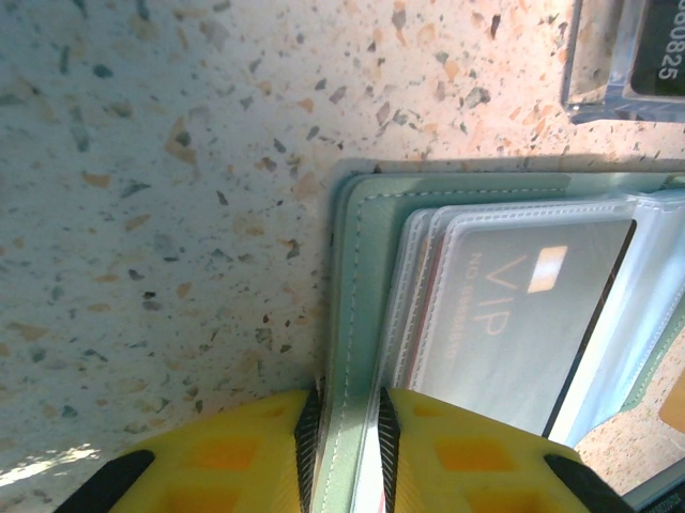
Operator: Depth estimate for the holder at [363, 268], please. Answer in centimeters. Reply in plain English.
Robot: The holder at [363, 268] lies at roughly 7.9 cm from the camera.
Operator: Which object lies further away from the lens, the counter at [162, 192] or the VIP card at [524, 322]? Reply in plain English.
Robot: Measured from the camera, the farther of the counter at [162, 192] and the VIP card at [524, 322] is the VIP card.
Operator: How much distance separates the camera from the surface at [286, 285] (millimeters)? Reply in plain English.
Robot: The surface at [286, 285] sits 76 mm from the camera.
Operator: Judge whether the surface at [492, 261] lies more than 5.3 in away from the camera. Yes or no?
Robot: No.
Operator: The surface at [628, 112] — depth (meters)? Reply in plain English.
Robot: The camera is separated from the surface at [628, 112] by 0.087 m.
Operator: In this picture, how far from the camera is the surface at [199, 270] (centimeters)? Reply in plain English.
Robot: The surface at [199, 270] sits 6.7 cm from the camera.
